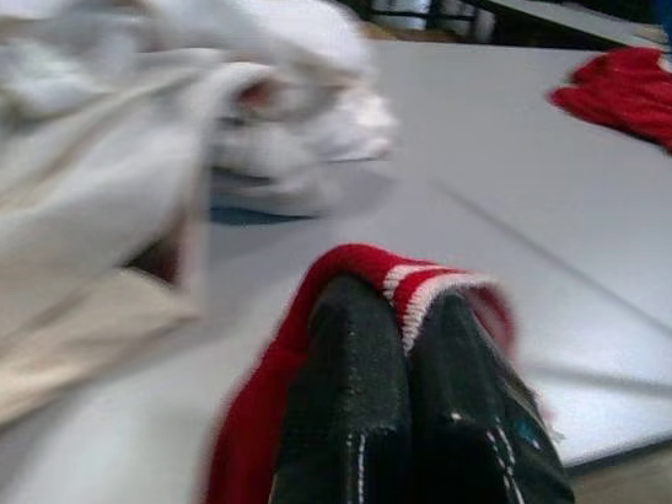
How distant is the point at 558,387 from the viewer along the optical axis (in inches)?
8.43

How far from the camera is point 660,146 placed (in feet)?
1.578

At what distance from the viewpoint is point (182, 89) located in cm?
21.3

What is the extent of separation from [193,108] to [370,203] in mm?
146

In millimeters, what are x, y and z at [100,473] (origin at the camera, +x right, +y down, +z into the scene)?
(-76, 71, 163)

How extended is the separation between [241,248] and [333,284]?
192 millimetres

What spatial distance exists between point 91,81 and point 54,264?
8.0 centimetres

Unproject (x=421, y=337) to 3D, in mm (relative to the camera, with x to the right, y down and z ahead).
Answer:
(12, 12, 68)

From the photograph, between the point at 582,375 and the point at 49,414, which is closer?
the point at 49,414

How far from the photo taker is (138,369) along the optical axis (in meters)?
0.196

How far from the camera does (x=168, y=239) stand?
0.214 m

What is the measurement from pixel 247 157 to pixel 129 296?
85mm

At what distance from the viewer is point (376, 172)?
1.200 feet

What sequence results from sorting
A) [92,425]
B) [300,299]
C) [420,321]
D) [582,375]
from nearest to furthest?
[420,321] → [300,299] → [92,425] → [582,375]

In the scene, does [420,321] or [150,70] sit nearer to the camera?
[420,321]

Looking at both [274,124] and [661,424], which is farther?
[274,124]

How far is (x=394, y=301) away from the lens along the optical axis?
0.073 meters

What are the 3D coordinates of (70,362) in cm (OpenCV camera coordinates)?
(-9.5, 3.9, 18.1)

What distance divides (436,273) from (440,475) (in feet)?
0.099

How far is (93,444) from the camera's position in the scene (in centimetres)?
17.0

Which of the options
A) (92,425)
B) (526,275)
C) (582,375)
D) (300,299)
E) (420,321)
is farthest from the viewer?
(526,275)

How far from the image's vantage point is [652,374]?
0.741 ft

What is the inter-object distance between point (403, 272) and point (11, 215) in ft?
0.512
